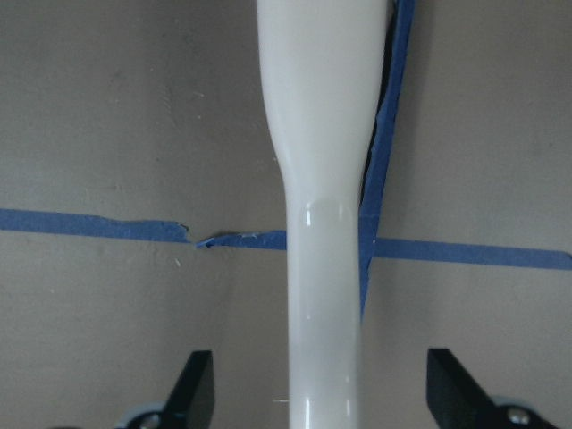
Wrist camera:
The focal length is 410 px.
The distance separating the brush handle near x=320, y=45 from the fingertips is 12 cm.
